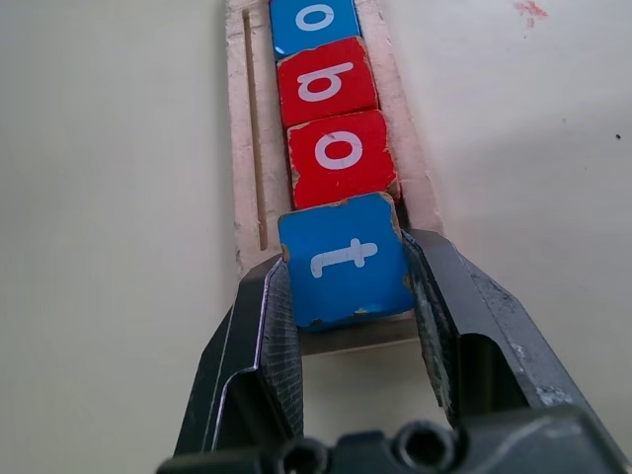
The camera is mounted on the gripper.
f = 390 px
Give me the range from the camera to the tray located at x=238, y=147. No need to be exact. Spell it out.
five inches

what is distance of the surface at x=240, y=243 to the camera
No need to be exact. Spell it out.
four inches

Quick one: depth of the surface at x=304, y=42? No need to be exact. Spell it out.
five inches

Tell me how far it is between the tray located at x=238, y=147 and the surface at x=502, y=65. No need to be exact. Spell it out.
four inches

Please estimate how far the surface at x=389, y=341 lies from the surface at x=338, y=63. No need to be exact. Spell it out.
three inches

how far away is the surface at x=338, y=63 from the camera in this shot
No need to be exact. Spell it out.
five inches

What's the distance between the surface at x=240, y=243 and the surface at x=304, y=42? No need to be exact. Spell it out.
three inches

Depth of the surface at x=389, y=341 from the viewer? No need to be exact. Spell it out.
four inches

